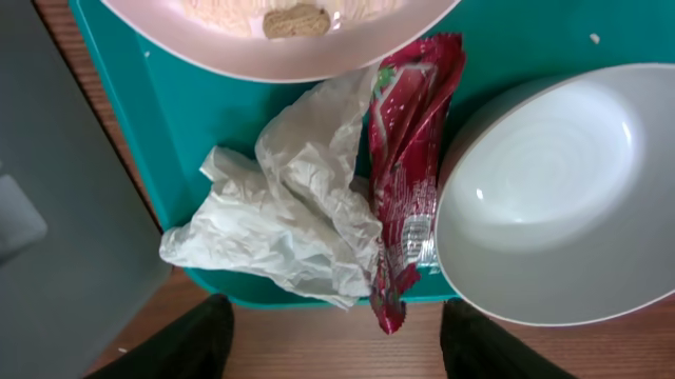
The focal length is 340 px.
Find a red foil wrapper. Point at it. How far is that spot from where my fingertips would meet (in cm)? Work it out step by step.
Where the fingertips would meet: at (335, 311), depth ≈ 9.5 cm
Red foil wrapper: at (406, 179), depth ≈ 16.9 cm
Forward = object depth - fingertip depth = 16.9 - 9.5 = 7.4 cm
Right of the fingertips ≈ 3.4 cm
Down from the fingertips ≈ -3.9 cm
Total distance = √(forward² + right² + down²) = √(7.4² + 3.4² + (-3.9)²) = 9.0 cm
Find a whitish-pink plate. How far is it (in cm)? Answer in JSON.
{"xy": [265, 61], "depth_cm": 14.9}
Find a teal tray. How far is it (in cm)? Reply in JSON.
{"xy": [128, 117], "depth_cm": 16.4}
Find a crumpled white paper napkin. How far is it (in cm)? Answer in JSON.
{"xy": [286, 212], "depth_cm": 15.9}
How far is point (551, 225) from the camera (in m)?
0.187
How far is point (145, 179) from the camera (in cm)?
17.8
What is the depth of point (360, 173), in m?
0.177
